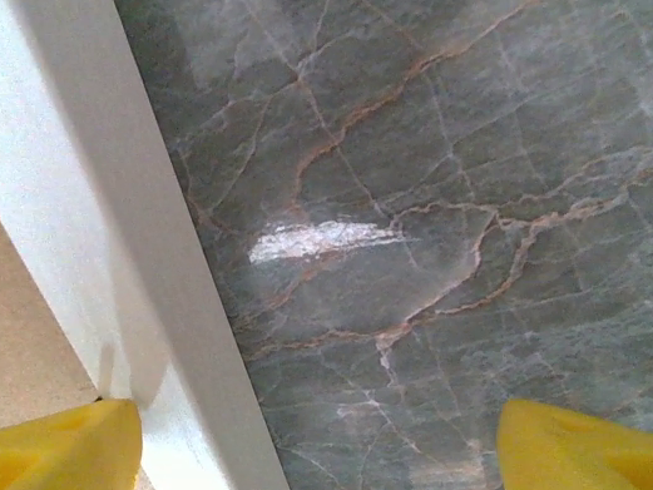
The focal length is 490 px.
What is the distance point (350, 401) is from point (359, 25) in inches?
3.45

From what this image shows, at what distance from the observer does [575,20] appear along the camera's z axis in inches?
3.00

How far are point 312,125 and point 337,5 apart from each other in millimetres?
20

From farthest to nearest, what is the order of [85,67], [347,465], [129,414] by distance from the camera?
[347,465], [129,414], [85,67]

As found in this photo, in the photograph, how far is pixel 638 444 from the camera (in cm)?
7.4

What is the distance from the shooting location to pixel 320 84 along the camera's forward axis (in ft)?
0.275

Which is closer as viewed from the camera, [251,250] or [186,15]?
[186,15]

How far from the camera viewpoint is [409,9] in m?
0.077

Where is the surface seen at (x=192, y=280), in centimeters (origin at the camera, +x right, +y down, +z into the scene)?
(-2.6, 0.7, 9.3)

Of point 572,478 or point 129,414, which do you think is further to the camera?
point 129,414

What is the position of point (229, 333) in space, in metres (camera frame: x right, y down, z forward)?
(-0.021, 0.019, 0.107)

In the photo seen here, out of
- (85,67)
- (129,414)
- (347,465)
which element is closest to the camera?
(85,67)

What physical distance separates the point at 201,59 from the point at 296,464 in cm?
11.0

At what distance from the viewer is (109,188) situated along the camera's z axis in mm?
72

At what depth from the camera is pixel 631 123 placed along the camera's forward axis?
8.4 centimetres

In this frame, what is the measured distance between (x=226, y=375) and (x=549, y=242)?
0.234 ft

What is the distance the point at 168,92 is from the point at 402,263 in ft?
0.184

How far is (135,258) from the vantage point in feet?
0.253

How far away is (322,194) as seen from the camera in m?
0.095

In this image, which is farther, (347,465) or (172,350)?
(347,465)

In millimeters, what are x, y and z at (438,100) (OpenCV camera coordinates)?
(19, -25, 84)

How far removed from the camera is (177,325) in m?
0.087

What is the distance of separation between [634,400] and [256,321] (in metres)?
0.091
